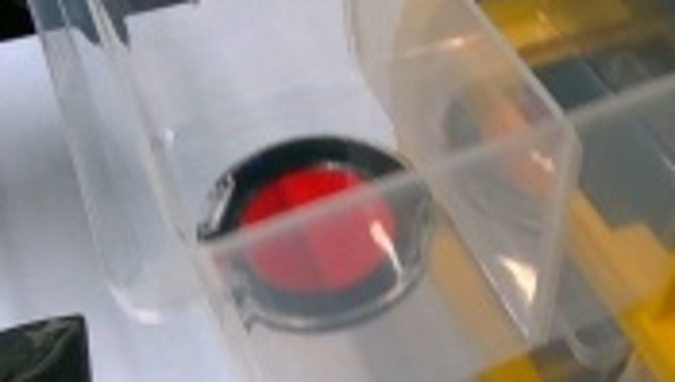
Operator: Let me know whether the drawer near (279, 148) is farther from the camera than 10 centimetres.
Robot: Yes.
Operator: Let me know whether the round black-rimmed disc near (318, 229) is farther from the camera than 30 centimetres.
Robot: No.
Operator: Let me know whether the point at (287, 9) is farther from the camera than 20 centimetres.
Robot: Yes.
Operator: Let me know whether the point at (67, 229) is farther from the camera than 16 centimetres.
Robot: Yes.
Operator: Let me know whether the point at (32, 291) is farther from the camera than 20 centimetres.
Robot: Yes.
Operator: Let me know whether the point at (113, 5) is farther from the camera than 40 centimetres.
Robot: No.
